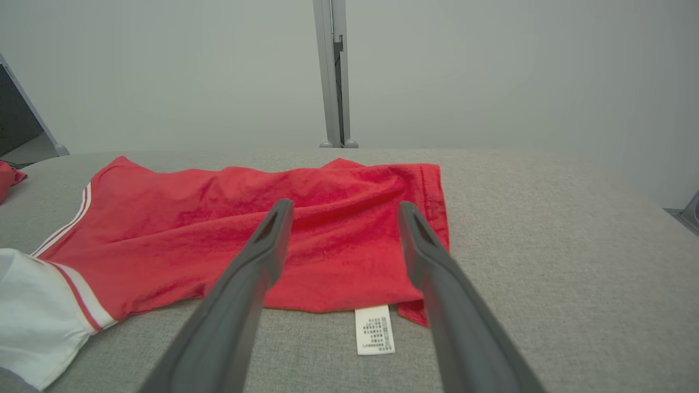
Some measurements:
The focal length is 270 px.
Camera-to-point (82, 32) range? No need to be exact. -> About 65 cm.
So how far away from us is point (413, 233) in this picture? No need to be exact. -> About 9 cm.
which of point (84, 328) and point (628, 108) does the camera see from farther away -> Point (628, 108).
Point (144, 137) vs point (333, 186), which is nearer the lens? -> Point (333, 186).
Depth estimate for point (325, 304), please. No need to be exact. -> About 20 cm.
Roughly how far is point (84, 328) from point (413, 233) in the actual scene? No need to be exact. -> About 25 cm.
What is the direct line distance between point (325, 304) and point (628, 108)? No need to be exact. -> About 82 cm.
